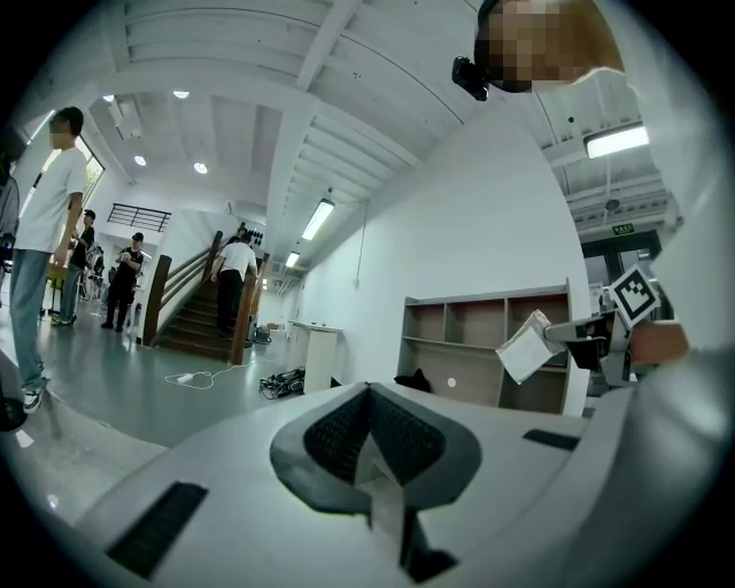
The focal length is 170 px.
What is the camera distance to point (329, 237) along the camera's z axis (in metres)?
3.582

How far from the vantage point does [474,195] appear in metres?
0.932

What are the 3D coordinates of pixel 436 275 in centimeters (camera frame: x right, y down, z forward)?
(48.0, -14.0, 112.7)

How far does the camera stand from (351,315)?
2.071 metres

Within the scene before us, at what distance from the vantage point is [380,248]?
5.939ft

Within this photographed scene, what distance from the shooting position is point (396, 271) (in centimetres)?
151.3

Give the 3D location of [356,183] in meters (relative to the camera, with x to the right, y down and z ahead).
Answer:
(-0.131, -1.489, 2.051)

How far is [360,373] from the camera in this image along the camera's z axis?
5.570ft

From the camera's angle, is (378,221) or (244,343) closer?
(378,221)

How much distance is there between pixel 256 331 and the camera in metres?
4.028

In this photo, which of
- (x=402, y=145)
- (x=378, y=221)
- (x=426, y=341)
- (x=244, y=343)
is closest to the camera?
(x=426, y=341)

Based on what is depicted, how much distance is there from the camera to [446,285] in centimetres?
104.9

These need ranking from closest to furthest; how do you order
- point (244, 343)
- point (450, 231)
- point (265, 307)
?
point (450, 231)
point (244, 343)
point (265, 307)

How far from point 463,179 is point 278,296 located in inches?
213.85

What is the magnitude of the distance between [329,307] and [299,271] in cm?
283.1

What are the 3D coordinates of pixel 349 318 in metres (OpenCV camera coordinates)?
(-0.209, 0.288, 2.121)

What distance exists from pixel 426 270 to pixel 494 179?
76.3cm

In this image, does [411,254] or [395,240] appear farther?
[395,240]

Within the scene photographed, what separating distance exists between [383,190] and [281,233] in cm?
261.3

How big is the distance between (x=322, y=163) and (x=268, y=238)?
237.6cm

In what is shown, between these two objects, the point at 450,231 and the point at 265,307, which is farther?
the point at 265,307

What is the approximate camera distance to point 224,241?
4076 mm

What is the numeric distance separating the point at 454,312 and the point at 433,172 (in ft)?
4.105
